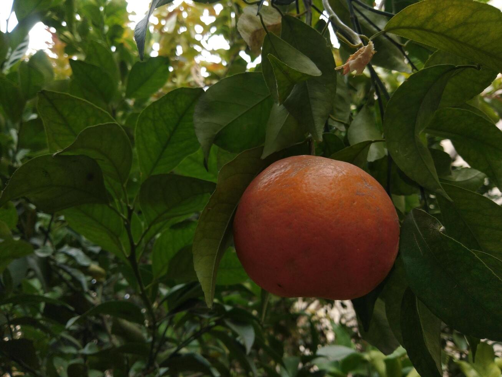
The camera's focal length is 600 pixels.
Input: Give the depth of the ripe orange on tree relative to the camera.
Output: Around 24.3 cm.
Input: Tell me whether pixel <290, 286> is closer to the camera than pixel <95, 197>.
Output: Yes.
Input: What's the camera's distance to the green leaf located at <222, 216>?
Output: Around 27.0 cm.
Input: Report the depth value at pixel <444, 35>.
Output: Around 24.8 cm.
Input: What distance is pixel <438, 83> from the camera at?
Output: Around 25.9 cm.
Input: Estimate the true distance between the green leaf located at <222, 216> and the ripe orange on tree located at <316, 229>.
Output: Around 4.8 cm.
